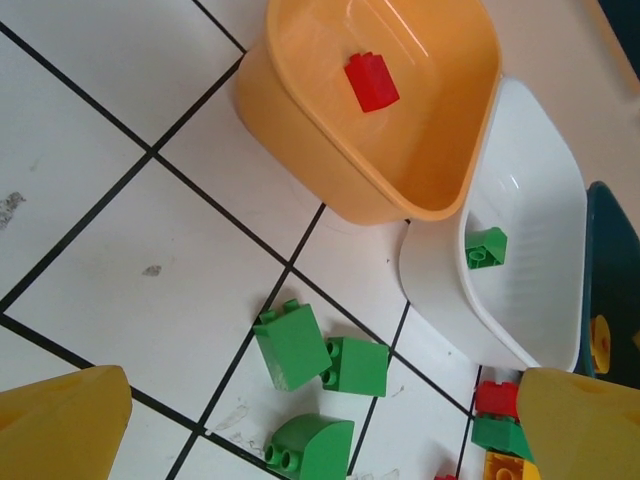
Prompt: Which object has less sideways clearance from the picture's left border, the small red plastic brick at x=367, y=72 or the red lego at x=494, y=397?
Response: the small red plastic brick

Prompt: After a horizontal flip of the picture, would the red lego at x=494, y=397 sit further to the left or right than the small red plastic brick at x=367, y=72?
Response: left

